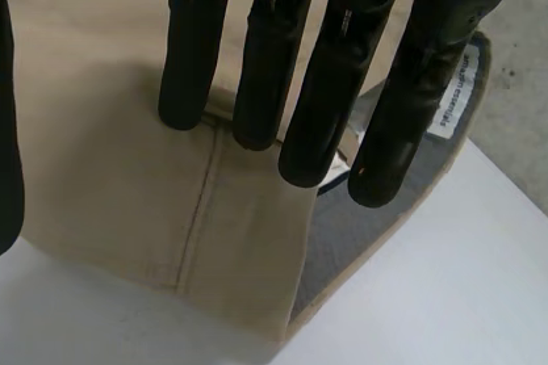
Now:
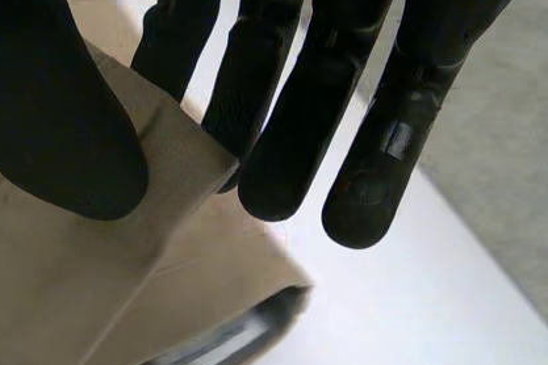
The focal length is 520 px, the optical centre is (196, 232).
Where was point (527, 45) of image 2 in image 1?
[511, 68]
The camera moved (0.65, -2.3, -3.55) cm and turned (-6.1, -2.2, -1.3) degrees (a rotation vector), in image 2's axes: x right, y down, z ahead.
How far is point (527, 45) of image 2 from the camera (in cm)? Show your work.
Match in image 1: (511, 68)
Lens distortion: small
Corrected for the turn = (511, 68) rotated by (6.1, 2.2, 1.3) degrees = (557, 8)
Disparity in y = 8 - 45 = -37 px
Pixels from centre = 8 - 232 = -224 px
Depth = (focal length * move down - pixels from centre * move ahead) / disparity = (520 * (-2.3) - (-224) * (-3.55)) / (-37) = (-1196 - 795.2) / (-37) = -1991.2 / (-37) = 53.8 cm
